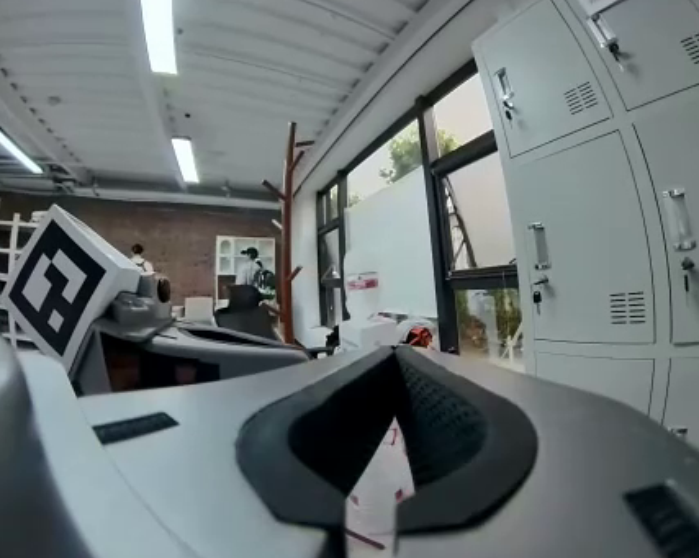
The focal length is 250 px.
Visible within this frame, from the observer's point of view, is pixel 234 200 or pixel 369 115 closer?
pixel 369 115

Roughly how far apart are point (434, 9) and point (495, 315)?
205.1cm

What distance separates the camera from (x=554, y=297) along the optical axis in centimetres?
42.9

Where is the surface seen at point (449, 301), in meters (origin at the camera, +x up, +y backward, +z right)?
(-0.176, -1.633, 0.679)

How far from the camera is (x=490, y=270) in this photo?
1329 millimetres

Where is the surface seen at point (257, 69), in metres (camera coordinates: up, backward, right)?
(1.699, -1.615, -0.868)

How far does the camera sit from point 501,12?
0.640 m

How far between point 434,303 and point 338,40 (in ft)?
7.061

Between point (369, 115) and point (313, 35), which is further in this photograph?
point (369, 115)

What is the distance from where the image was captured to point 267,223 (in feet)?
14.430

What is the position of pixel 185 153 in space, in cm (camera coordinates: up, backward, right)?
(126.1, -230.7, -184.9)

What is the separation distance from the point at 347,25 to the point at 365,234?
1.978 m

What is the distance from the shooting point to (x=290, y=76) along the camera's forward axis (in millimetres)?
1709

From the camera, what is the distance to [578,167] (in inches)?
13.11

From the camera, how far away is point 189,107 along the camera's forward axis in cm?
201.4

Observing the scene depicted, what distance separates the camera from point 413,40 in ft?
3.649

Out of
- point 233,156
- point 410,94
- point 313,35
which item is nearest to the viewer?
point 313,35

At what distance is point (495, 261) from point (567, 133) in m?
1.219

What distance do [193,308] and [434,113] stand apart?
4362 millimetres

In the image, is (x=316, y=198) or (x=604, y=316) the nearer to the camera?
(x=604, y=316)

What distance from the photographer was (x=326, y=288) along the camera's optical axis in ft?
12.979

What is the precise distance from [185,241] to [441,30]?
15.185 ft

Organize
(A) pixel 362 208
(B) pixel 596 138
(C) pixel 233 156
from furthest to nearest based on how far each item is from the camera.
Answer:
(C) pixel 233 156 → (A) pixel 362 208 → (B) pixel 596 138
